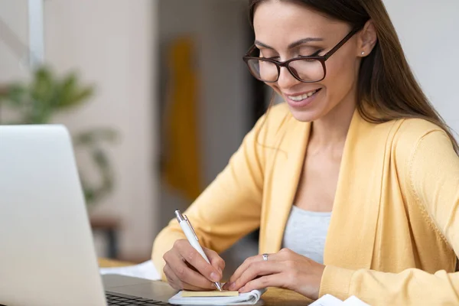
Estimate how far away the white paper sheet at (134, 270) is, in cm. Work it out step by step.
Endpoints: (100, 268), (160, 275)
Real size ≈ 9.7 cm
Size in pixels = √((160 − 100)² + (275 − 268)²) = 60 px
Focal length ≈ 1020 px
Distance from the camera = focal length × real size ÷ size in pixels = 1020 × 9.7 ÷ 60 = 164.9 cm
